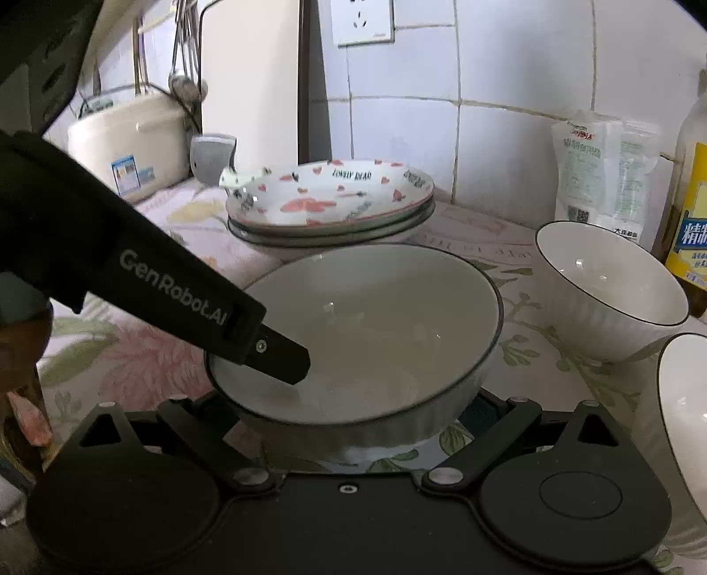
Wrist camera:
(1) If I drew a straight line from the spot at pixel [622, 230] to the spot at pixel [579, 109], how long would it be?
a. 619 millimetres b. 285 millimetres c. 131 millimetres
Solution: c.
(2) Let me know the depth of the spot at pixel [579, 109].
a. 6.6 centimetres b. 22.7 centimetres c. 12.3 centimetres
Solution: b.
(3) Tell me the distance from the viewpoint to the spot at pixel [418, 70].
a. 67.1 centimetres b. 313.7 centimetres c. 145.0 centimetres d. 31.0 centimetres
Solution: d.
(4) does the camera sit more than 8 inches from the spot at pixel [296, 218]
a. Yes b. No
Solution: a.
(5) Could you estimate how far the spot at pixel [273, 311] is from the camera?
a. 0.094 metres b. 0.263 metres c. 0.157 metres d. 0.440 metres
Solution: c.
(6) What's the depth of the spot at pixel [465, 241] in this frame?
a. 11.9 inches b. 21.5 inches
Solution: a.
